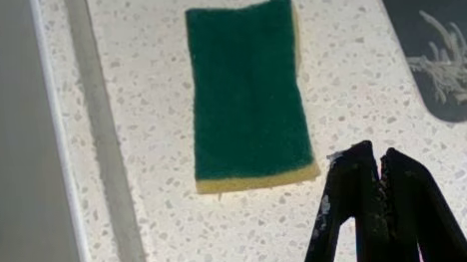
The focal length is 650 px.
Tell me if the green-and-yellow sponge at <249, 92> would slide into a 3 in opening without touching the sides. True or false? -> True.
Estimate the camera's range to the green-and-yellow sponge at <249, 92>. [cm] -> 33.1
